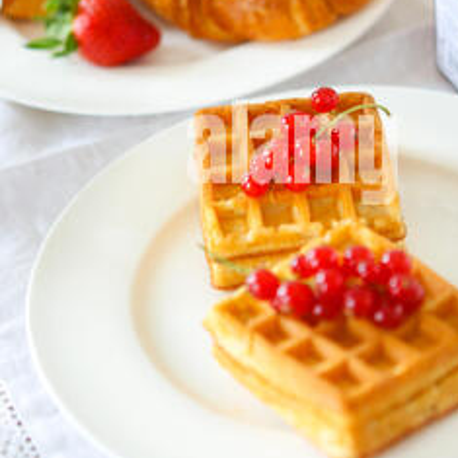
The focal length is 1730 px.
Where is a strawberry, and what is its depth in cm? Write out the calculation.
Pixel: (96, 28)
Edges: (43, 20), (158, 36)
Span in the image = sqrt((158 - 43)^2 + (36 - 20)^2) = 116 px
Real span ≈ 5.9 cm
Depth = focal length * real span / span in the image = 1730 * 5.9 / 116 = 88.0 cm
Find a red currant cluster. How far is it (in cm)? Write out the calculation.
Pixel: (343, 287)
Edges: (246, 285), (423, 287)
Span in the image = sqrt((423 - 246)^2 + (287 - 285)^2) = 177 px
Real span ≈ 7.1 cm
Depth = focal length * real span / span in the image = 1730 * 7.1 / 177 = 69.4 cm
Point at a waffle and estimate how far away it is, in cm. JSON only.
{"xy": [361, 361], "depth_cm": 67.1}
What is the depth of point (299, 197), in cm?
75.8
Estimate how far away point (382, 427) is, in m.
0.67
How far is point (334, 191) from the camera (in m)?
0.76
